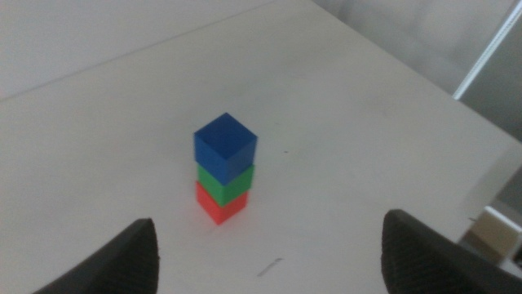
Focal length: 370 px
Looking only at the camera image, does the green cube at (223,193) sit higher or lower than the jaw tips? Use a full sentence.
In the camera image, the green cube at (223,193) appears higher than the jaw tips.
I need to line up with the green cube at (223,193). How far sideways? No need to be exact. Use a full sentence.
Centering the tool tip on the green cube at (223,193) calls for a sideways translation of 5 cm to the left.
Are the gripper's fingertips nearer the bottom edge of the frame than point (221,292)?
No.
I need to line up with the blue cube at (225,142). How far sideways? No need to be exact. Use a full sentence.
Centering the tool tip on the blue cube at (225,142) calls for a sideways translation of 4 cm to the left.
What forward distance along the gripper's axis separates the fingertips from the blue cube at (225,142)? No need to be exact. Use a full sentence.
The approach depth from the fingertips to the blue cube at (225,142) is about 27 cm.
